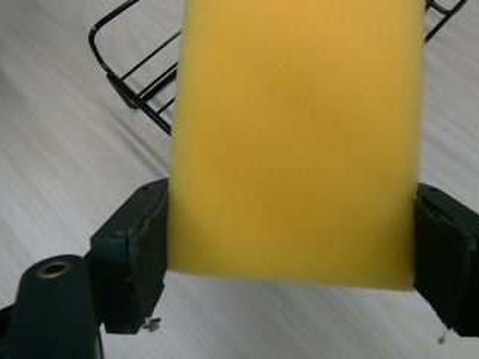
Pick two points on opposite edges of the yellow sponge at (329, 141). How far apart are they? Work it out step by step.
Real size ~ 6.6 cm
Edges: (173, 134), (417, 145)
Apparent size = sqrt((417 - 173)**2 + (145 - 134)**2) = 244 px
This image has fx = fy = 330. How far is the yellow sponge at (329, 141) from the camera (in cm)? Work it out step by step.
Depth = focal length * real size / apparent size = 330 * 6.6 / 244 = 8.9 cm
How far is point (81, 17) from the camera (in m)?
0.264
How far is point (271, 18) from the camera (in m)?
0.088
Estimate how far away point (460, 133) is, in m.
0.231
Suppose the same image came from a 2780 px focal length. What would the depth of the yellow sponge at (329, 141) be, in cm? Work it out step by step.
Depth = focal length * real size / apparent size = 2780 * 6.6 / 244 = 75.2 cm
